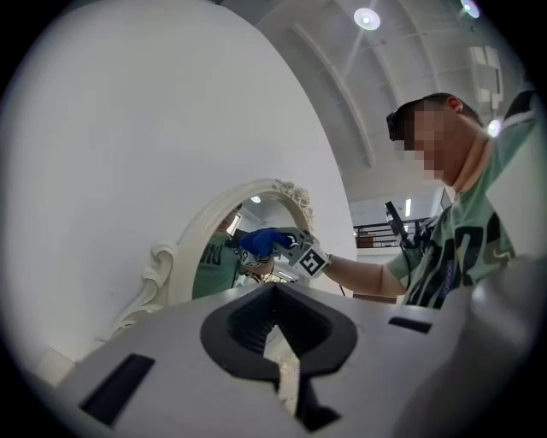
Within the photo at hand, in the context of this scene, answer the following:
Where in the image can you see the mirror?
(226, 257)

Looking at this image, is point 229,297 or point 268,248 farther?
point 268,248

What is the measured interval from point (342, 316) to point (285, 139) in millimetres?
723

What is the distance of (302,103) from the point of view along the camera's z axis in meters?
0.95

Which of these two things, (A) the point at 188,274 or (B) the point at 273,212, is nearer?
(A) the point at 188,274

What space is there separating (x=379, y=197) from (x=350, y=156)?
2.19 m

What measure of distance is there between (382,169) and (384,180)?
1.422 feet

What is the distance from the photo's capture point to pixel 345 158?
430.7cm

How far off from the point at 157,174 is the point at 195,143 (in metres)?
0.13

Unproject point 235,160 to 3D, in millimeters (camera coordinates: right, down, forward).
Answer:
(-120, -180, 369)

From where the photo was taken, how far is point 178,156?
25.3 centimetres

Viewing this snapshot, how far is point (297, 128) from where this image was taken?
0.74 metres

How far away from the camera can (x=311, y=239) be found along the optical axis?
36.7cm

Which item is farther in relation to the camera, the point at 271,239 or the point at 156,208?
the point at 271,239

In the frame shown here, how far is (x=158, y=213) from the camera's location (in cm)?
21.7

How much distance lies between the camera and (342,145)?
4.04 m

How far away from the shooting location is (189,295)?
0.21 meters

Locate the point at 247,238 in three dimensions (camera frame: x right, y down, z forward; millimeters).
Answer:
(-80, 59, 378)
